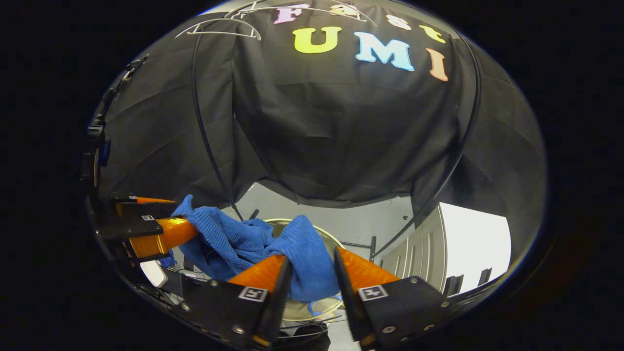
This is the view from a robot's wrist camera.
(1) Depth reading at the pale slatted panel at (424,244) (m)? Number only.
Solution: 0.404
(2) Pixel (322,168) — depth (m)? Number only.
Solution: 1.031
(3) What's the depth to pixel (340,120) (m)? Number only.
Solution: 0.799
(4) dist pixel (322,168) to the pale slatted panel at (424,244) (m)? Number only.
Solution: 0.787
(5) How far back from the lens is pixel (270,90) (m)? Number only.
Solution: 0.735
(6) Estimate the camera's range to pixel (313,211). (in m) Number only.
Solution: 1.149
(7) From the viewpoint of this shot, is pixel (242,75) under 0.35 meters away?
Solution: No
